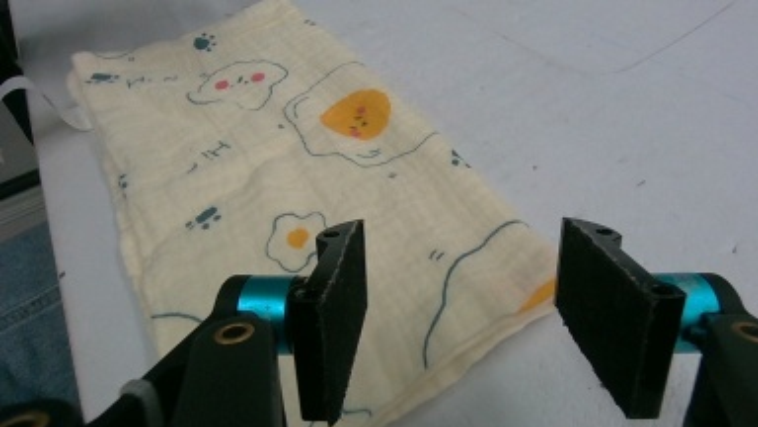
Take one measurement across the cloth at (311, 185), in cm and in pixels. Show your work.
Real size ≈ 15.1 cm
Endpoints: (156, 346), (396, 97)
Apparent size = √((396 - 156)² + (346 - 97)²) = 346 px
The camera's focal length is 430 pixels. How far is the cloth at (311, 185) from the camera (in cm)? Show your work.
Distance from the camera = focal length · real size / apparent size = 430 · 15.1 / 346 = 18.8 cm
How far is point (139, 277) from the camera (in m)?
0.183
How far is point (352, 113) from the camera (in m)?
0.220
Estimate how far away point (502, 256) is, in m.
0.163
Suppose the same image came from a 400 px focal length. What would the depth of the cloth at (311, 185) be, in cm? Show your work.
Distance from the camera = focal length · real size / apparent size = 400 · 15.1 / 346 = 17.5 cm
